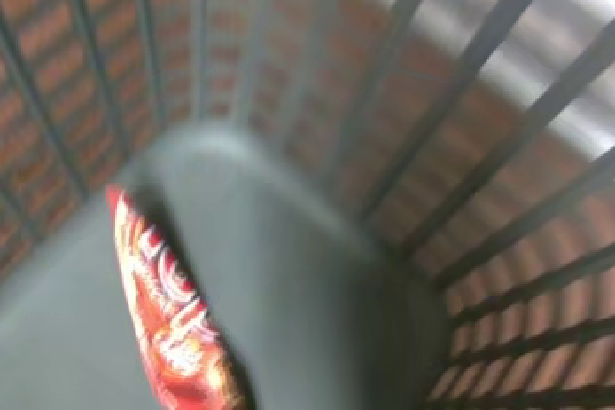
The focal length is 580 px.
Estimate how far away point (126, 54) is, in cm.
28.7
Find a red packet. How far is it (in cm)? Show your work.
Position in the image: (190, 375)
Edge pixels: (138, 346), (207, 318)
Span in the image = √((207 - 138)² + (346 - 318)²) = 74 px
Physical span ≈ 4.3 cm
Depth = focal length × physical span / span in the image = 580 × 4.3 / 74 = 33.7 cm
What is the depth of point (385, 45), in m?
0.25
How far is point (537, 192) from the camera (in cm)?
25.6
